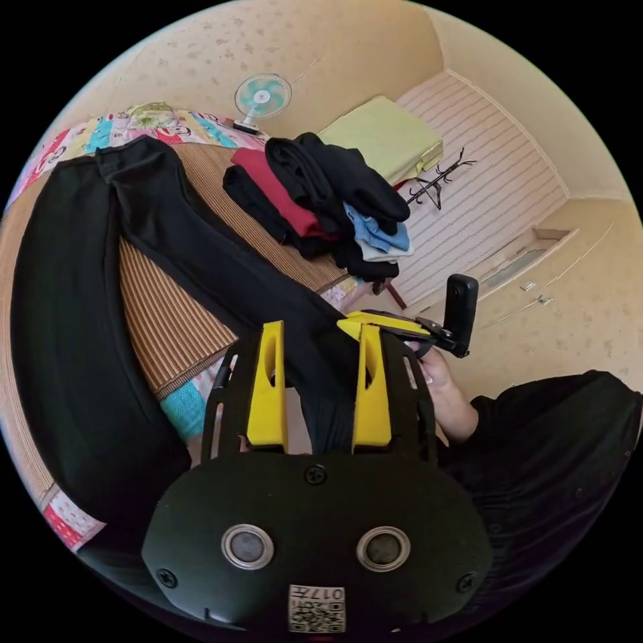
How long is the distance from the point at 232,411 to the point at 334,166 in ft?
1.693

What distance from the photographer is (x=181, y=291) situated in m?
0.239

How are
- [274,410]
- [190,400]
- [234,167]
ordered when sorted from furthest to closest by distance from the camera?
[234,167] → [190,400] → [274,410]

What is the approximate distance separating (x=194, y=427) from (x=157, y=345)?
0.116m

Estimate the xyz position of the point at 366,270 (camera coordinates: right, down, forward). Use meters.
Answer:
(0.135, -0.188, 0.583)

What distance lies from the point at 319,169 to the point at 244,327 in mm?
391

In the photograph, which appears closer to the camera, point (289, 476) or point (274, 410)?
point (289, 476)

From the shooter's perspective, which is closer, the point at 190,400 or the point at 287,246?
the point at 190,400

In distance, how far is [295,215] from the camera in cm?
39.8

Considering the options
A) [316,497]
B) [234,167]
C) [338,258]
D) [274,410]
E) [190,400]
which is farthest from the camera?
[338,258]

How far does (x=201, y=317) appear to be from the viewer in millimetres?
246

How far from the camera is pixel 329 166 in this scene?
358mm

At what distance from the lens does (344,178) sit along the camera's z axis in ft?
1.162

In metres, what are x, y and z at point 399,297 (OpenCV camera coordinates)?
(1.163, -0.495, 2.796)

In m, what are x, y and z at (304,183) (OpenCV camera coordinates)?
(-0.047, -0.344, 0.375)

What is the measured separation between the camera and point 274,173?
1.224ft

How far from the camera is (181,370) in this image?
0.195 metres

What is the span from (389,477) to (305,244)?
511 mm

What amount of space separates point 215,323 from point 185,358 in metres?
0.071

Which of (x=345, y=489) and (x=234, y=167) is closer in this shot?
(x=345, y=489)

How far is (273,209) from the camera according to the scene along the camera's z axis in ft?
1.377

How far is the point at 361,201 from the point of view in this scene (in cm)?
38.8
